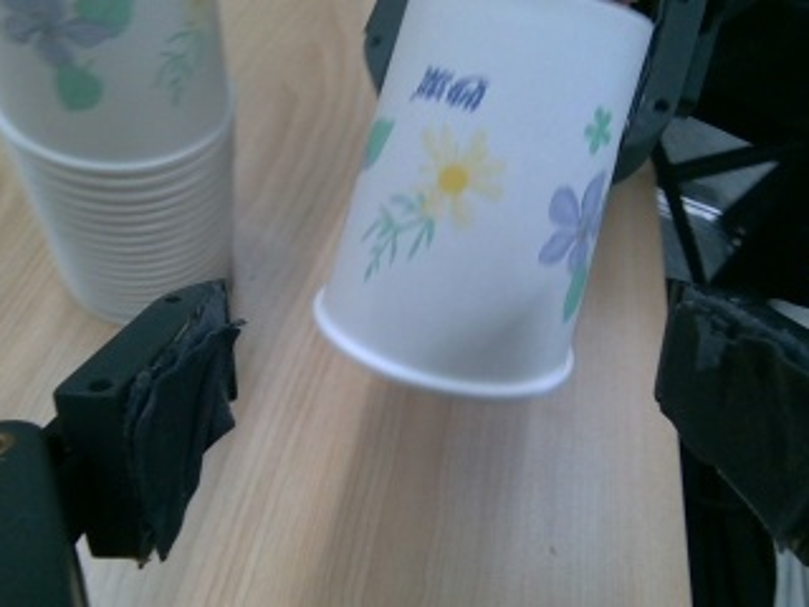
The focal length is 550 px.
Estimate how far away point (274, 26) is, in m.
0.367
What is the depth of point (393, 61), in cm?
12.1
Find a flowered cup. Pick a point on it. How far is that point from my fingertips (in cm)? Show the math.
Where the fingertips would meet: pixel (438, 340), depth ~ 11.4 cm
Flowered cup: pixel (448, 299), depth ~ 11.8 cm
Forward = object depth - fingertip depth = 11.8 - 11.4 = 0.4 cm
Right of the fingertips ~ 0.3 cm
Down from the fingertips ~ -0.8 cm
Distance = sqrt(forward**2 + right**2 + down**2) = sqrt(0.4**2 + 0.3**2 + (-0.8)**2) = 0.9 cm
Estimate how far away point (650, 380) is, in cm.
28.5
